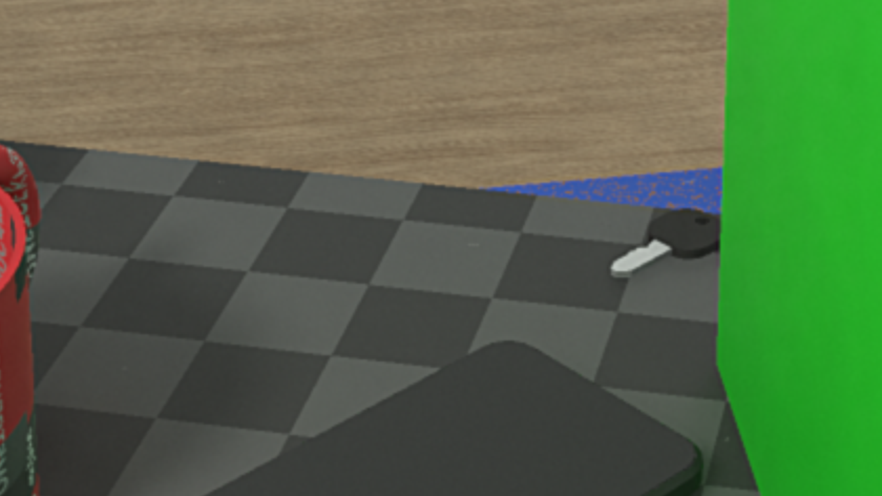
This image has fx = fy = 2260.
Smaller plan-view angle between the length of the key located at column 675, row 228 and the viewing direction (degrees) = 50 degrees
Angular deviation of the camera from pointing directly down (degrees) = 58 degrees
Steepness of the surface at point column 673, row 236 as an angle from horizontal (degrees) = 2 degrees
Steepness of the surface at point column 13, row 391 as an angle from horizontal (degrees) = 86 degrees
